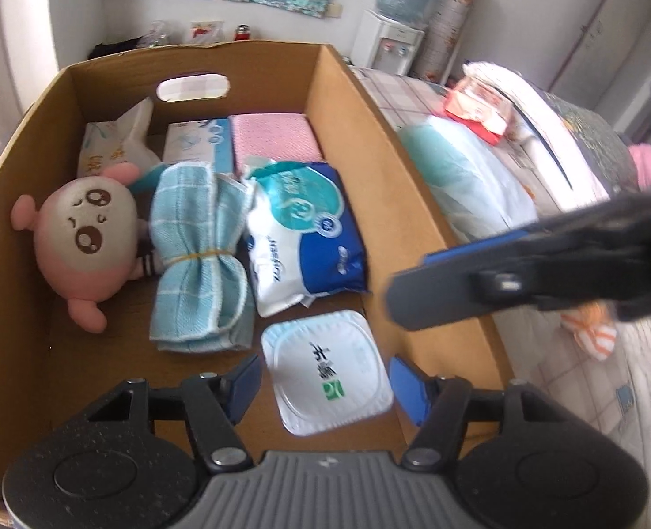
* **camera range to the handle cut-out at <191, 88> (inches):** 12
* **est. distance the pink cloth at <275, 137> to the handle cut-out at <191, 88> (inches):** 5
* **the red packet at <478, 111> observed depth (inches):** 18
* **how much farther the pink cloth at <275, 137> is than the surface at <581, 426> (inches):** 11
